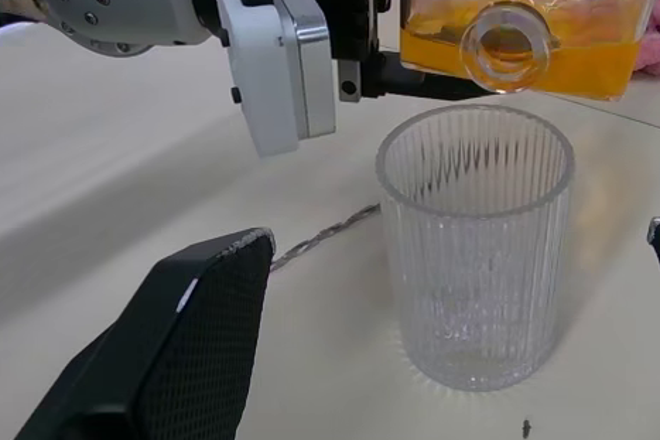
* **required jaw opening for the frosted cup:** 0.06 meters
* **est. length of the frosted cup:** 0.11 meters
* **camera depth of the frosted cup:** 0.23 meters
